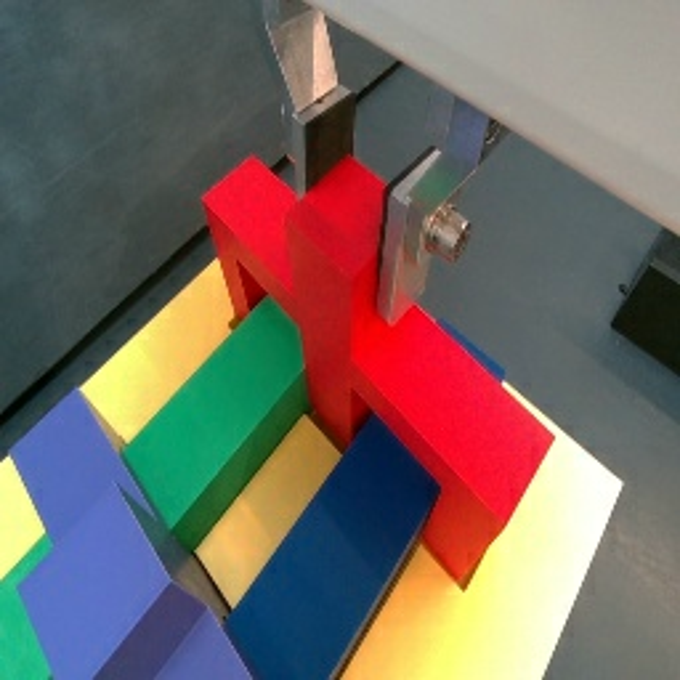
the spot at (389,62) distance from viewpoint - 43 centimetres.
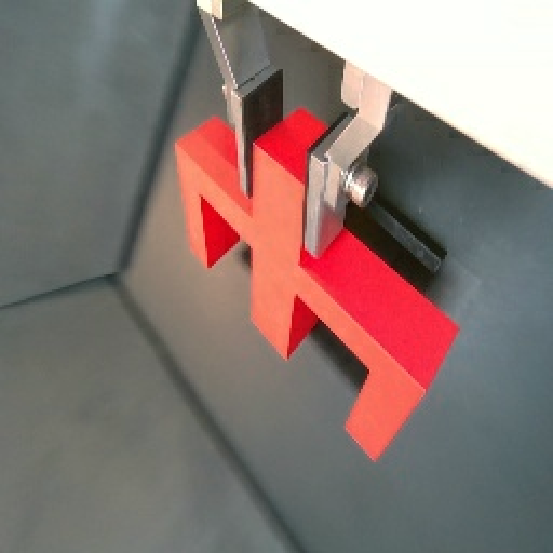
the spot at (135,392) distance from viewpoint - 36 centimetres.
